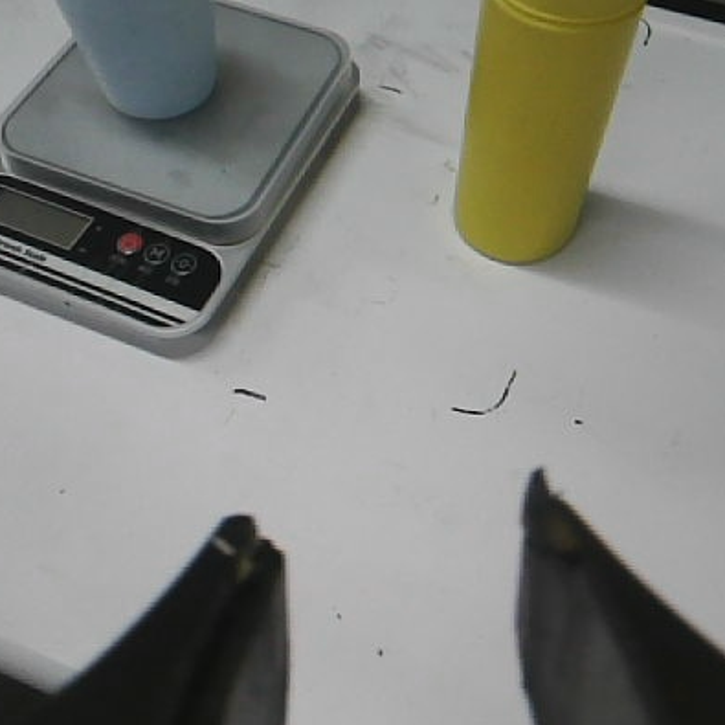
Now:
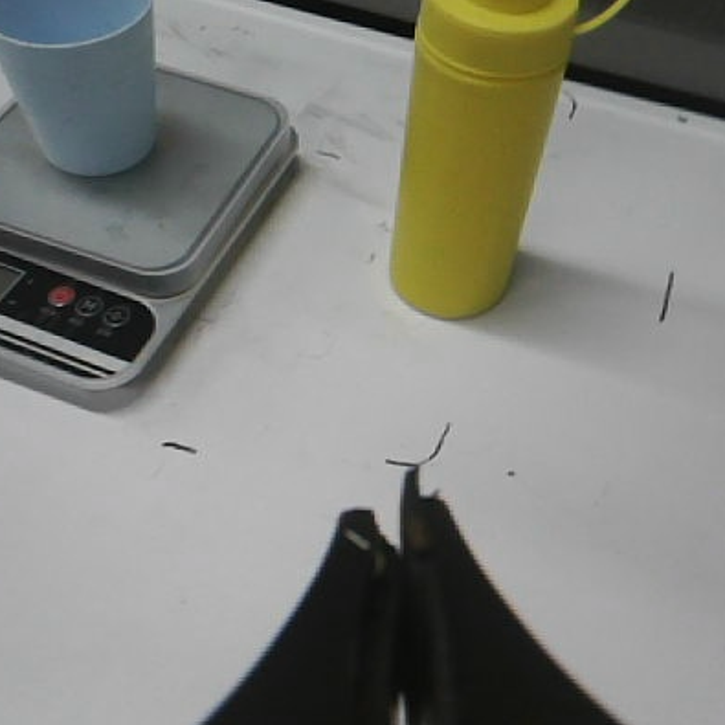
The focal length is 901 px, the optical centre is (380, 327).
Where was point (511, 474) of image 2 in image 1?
[578, 422]
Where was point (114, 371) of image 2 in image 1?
[184, 320]
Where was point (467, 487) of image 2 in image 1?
[535, 436]
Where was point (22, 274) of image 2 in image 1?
[91, 221]
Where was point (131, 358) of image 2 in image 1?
[200, 307]
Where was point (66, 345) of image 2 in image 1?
[137, 294]
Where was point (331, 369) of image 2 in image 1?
[395, 316]
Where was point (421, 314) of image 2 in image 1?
[486, 258]
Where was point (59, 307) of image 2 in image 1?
[128, 255]
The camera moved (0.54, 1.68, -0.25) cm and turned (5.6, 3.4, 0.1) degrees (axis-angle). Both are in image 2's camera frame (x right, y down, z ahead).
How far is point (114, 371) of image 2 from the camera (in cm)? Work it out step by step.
Same point in image 1: (184, 320)
Lens distortion: small
Corrected for the turn = (184, 320) rotated by (-5.6, -3.4, -0.1) degrees = (126, 409)
Shift in y = 409 - 371 = 38 px
Pixels from centre = 409 - 327 = 82 px
Depth = (focal length · move down - pixels from centre · move ahead) / shift = (901 · 1.68 - 82 · (-0.25)) / 38 = (1513.68 - (-20.5)) / 38 = 1534.18 / 38 = 40.4 cm
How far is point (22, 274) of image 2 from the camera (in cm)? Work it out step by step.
Same point in image 1: (91, 221)
Lens distortion: small
Corrected for the turn = (91, 221) rotated by (-5.6, -3.4, -0.1) degrees = (33, 309)
Shift in y = 309 - 274 = 35 px
Pixels from centre = 309 - 327 = -18 px
Depth = (focal length · move down - pixels from centre · move ahead) / shift = (901 · 1.68 - (-18) · (-0.25)) / 35 = (1513.68 - 4.5) / 35 = 1509.18 / 35 = 43.1 cm
